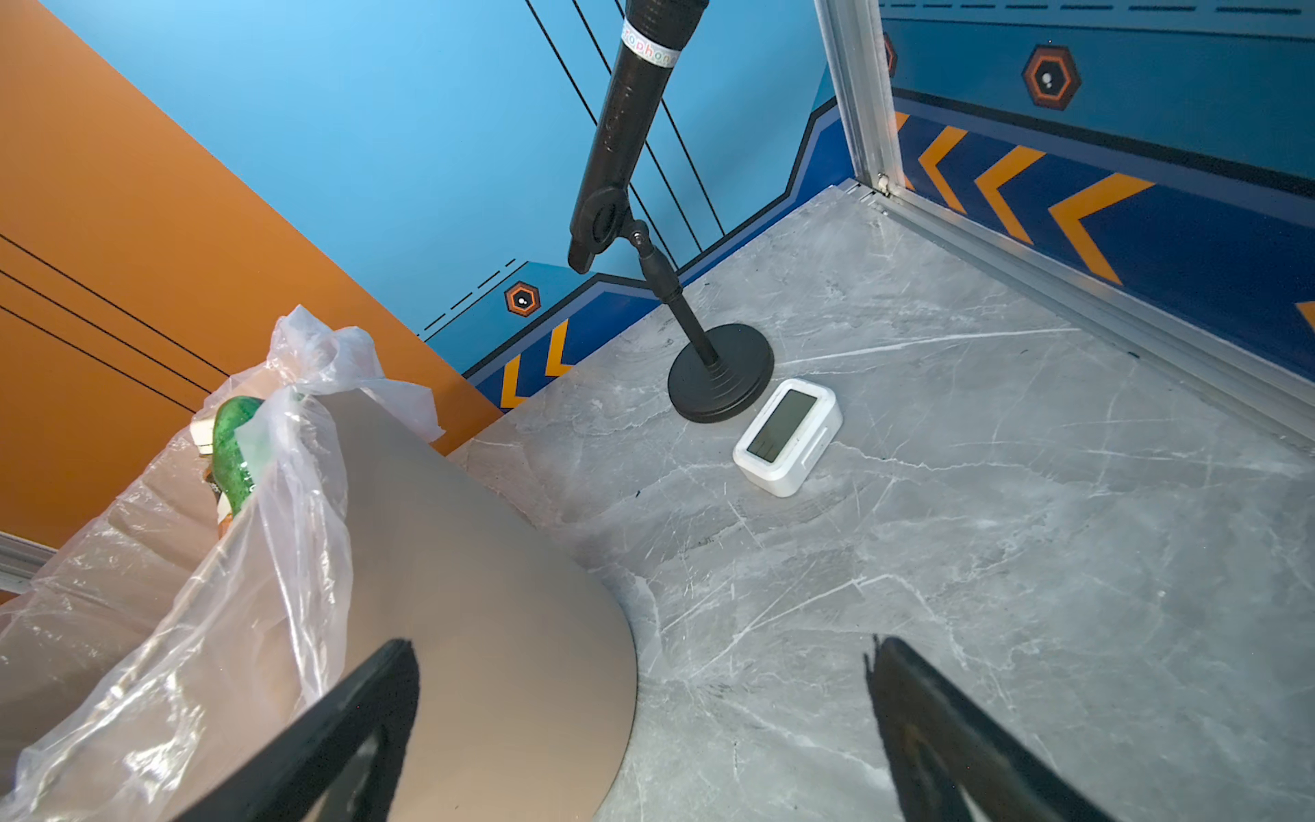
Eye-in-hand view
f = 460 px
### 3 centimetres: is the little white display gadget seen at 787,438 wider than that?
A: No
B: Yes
B: Yes

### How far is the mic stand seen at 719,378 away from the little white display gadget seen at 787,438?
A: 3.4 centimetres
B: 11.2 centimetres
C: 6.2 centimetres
B: 11.2 centimetres

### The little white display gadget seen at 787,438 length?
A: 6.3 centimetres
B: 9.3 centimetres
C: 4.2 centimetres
B: 9.3 centimetres

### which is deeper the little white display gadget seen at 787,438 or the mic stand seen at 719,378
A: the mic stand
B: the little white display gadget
A: the mic stand

